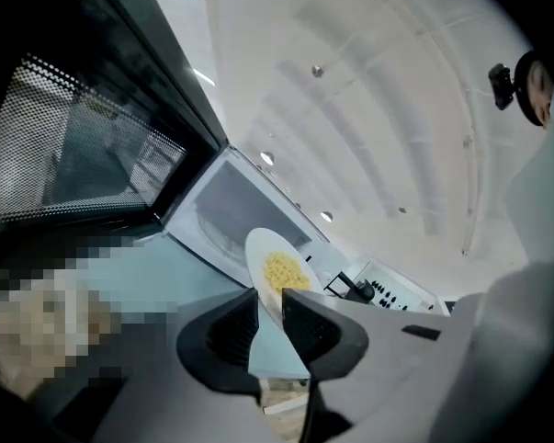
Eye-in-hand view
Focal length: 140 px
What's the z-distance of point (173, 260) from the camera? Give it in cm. 24cm.
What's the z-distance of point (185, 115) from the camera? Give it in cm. 11cm.
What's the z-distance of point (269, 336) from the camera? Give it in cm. 27cm.
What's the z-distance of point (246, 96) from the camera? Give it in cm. 308cm.
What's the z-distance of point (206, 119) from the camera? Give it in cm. 14cm.
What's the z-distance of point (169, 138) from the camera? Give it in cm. 13cm.
